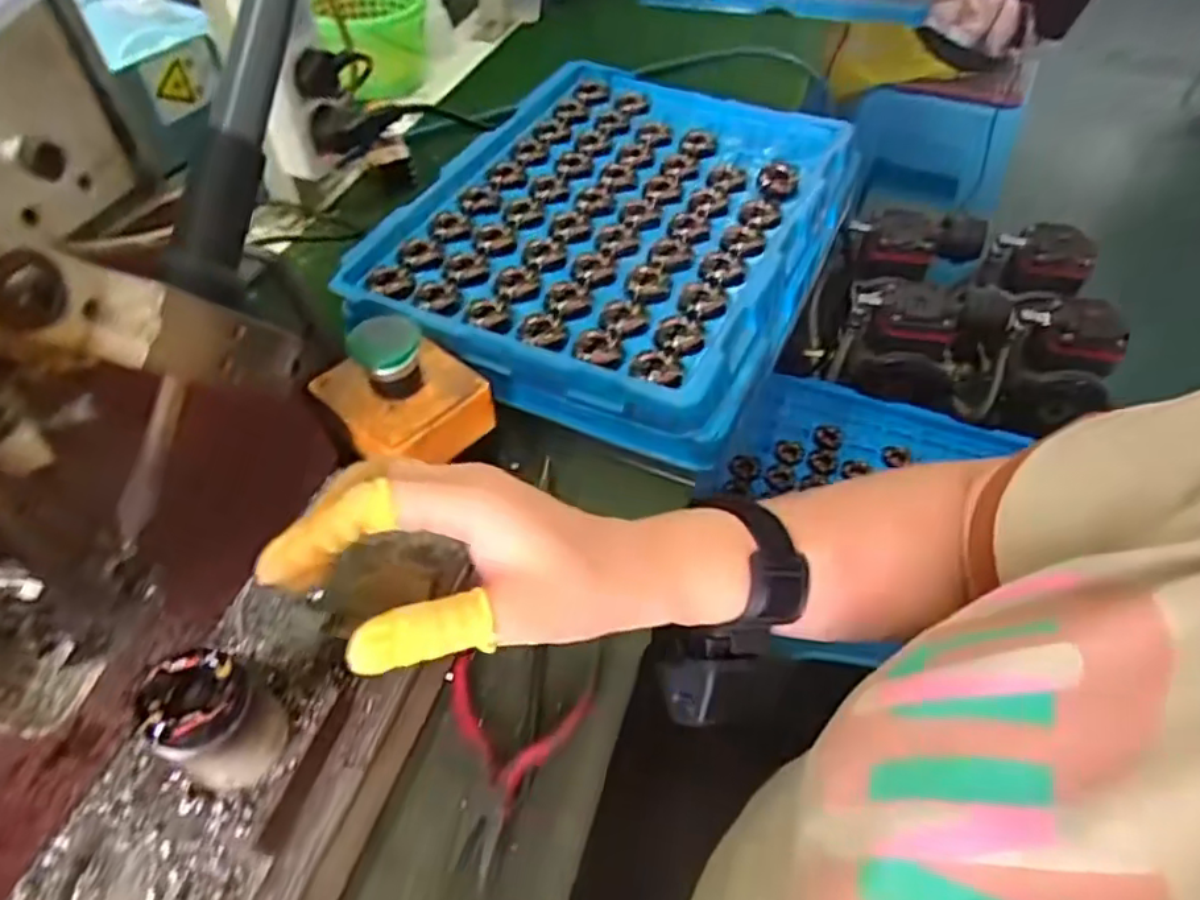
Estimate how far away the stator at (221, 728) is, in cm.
25.5
